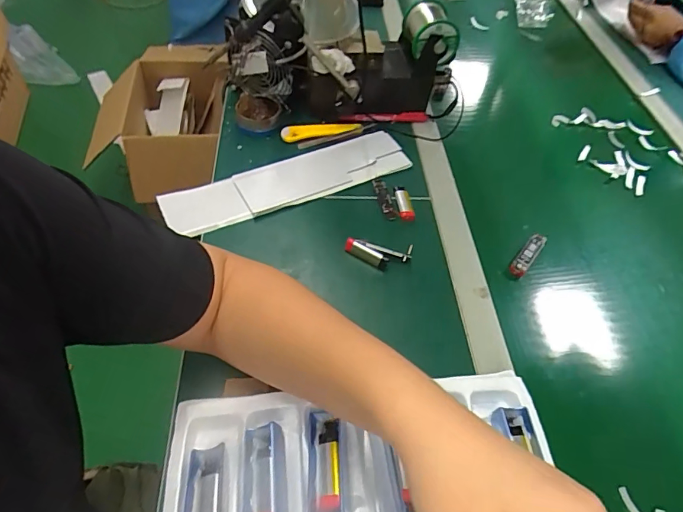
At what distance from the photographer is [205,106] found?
5.123 feet

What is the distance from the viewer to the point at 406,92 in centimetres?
69.2

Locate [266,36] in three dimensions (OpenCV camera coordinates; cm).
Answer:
(-10.4, -30.6, 61.6)

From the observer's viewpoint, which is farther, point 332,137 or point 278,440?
point 332,137

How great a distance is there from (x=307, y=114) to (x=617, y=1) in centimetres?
92.3

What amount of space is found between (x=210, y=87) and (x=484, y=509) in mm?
1556

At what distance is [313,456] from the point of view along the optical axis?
1.143ft

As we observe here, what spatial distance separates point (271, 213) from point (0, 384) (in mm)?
367

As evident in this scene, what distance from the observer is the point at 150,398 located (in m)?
0.762

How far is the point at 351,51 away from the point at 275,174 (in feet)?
0.739

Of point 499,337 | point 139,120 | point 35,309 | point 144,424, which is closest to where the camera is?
point 35,309

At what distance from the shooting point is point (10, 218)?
9.06 inches

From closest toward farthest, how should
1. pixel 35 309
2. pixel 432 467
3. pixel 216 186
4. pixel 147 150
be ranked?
1. pixel 432 467
2. pixel 35 309
3. pixel 216 186
4. pixel 147 150

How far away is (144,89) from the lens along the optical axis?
147.7 cm

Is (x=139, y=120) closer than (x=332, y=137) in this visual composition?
No

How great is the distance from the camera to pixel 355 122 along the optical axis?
27.48 inches

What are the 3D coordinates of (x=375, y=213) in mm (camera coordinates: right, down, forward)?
(44, -57, 589)

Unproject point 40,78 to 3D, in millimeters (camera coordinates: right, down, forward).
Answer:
(-1489, -877, 2174)

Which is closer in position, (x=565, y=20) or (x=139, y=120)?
(x=565, y=20)

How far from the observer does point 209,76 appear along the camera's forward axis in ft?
4.868

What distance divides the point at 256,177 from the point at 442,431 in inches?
17.78

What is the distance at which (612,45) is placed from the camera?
100.3 centimetres

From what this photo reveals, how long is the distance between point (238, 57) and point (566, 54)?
32.49 inches
